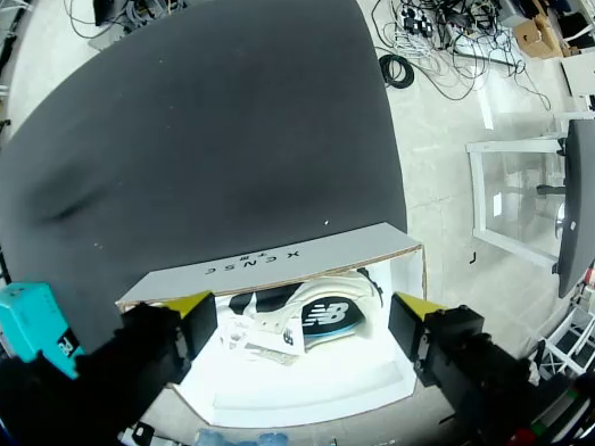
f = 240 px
> Find the depth of the spot at pixel column 354, row 327. Use meters.
0.261
> Could you figure out which of the spot at pixel column 476, row 175 and the spot at pixel column 291, row 6 is farther away?
spot at pixel column 476, row 175
> Depth comparison between the spot at pixel column 481, row 275 and the spot at pixel column 353, row 313: which is farther?
spot at pixel column 481, row 275
> distance camera the spot at pixel column 269, row 127
Use meters.
0.291
> Measure how far the spot at pixel column 481, row 275 and the spot at pixel column 291, row 6 are from each other. Use meters.
1.779
